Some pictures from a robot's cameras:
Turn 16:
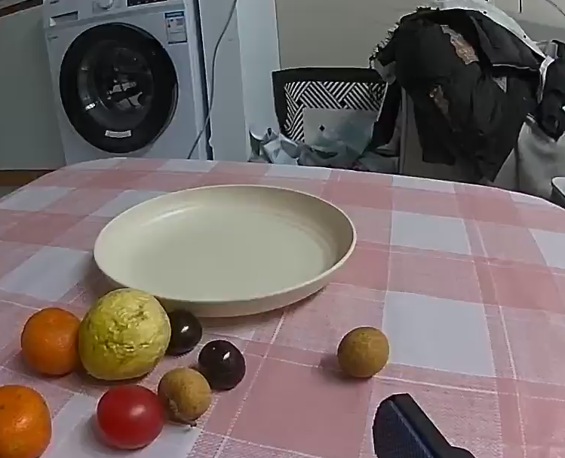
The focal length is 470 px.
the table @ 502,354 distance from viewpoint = 24.7 cm
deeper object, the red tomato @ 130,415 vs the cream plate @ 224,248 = The cream plate
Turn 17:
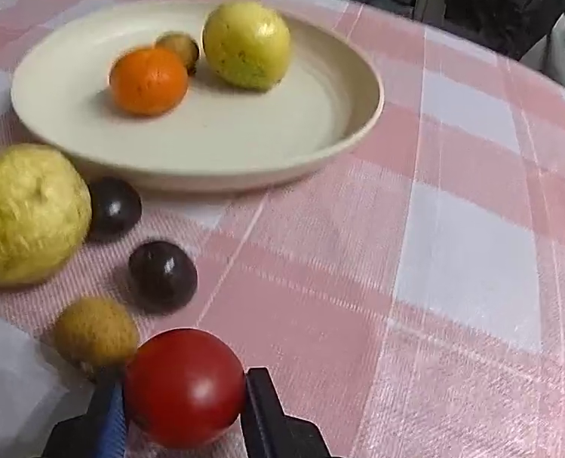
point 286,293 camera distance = 16.5 cm
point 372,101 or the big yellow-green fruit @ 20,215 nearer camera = The big yellow-green fruit @ 20,215
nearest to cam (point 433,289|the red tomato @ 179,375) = The red tomato @ 179,375
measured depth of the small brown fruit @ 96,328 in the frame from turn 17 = 12.0 cm
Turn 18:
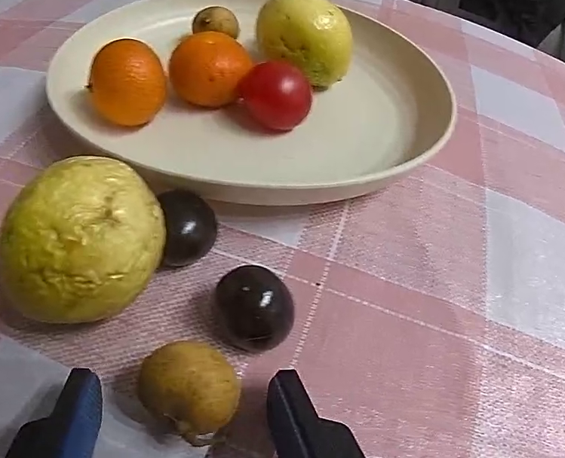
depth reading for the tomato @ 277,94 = 19.0 cm
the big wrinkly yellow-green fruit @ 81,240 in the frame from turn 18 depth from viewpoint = 10.6 cm
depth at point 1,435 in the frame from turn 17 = 10.9 cm
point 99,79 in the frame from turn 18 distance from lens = 17.5 cm
